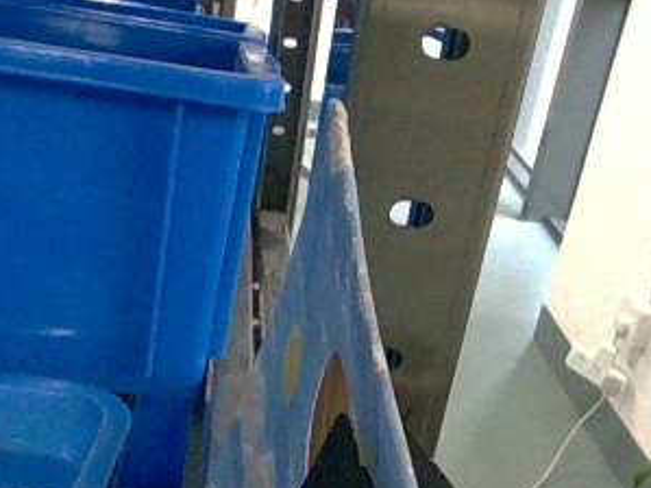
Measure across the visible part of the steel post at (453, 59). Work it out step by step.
Physical span ≈ 5.0 cm
Edges: (356, 39), (528, 75)
Span in the image = √((528 − 356)² + (75 − 39)²) = 176 px
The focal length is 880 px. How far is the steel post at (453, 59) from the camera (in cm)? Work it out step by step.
Distance from the camera = focal length × physical span / span in the image = 880 × 5.0 / 176 = 25.0 cm
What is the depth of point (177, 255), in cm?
41.8
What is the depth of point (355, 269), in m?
0.11
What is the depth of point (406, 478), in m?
0.08
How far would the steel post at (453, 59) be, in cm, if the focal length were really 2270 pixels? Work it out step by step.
Distance from the camera = focal length × physical span / span in the image = 2270 × 5.0 / 176 = 64.5 cm
